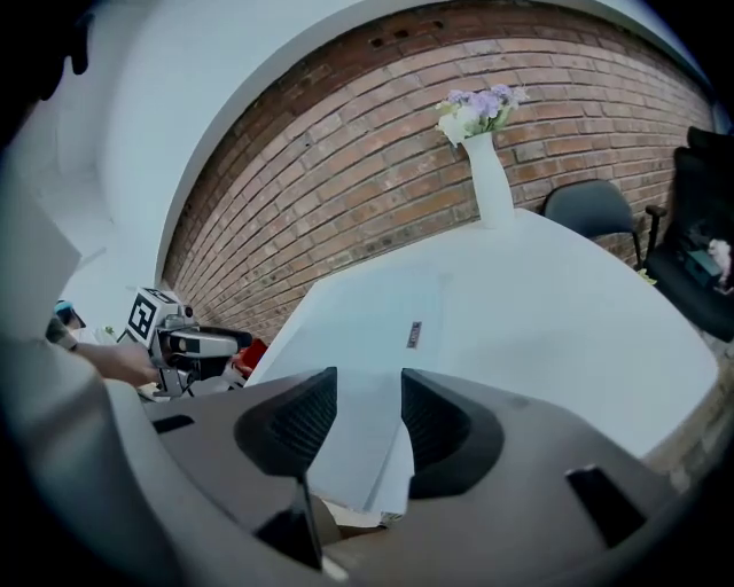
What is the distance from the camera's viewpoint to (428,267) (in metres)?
0.406

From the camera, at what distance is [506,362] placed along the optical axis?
0.520 feet

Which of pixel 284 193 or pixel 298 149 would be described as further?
pixel 284 193

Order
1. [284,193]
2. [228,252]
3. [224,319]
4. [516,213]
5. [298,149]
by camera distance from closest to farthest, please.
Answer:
[516,213]
[298,149]
[284,193]
[228,252]
[224,319]

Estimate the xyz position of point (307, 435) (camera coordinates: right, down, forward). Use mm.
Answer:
(-27, 66, 61)

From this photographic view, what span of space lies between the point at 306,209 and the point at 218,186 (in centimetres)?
47.3

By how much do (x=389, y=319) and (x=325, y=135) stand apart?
564 mm

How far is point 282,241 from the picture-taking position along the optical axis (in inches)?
26.18

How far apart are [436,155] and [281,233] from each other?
2.019ft

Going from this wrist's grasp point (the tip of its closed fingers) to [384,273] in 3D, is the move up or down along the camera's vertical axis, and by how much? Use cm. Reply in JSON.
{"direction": "up", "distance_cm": 9.1}

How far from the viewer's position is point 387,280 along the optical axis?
0.452 metres

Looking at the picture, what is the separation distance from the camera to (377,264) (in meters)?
0.569

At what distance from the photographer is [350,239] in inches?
23.94

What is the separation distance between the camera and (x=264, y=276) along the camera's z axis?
0.800 m

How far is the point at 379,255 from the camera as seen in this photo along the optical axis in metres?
0.623

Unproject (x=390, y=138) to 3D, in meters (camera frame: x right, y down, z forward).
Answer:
(0.061, -0.427, 0.408)

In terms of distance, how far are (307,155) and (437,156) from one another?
40.2 cm

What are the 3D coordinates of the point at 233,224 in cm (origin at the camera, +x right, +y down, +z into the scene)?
(-62.6, -28.9, 65.7)

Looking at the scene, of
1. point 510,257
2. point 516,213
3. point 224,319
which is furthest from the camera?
point 224,319

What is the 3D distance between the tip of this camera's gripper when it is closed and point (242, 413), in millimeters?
76

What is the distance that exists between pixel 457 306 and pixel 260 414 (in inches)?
11.38

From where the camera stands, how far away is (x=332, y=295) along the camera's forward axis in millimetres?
541

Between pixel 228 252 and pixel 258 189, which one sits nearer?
pixel 258 189

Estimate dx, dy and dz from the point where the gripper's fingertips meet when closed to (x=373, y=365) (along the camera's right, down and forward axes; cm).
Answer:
(1.3, 6.3, 13.7)

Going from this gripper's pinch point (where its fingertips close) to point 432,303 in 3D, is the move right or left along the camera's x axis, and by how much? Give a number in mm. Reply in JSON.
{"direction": "right", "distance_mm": 122}

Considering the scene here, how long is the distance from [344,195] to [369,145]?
0.572 feet
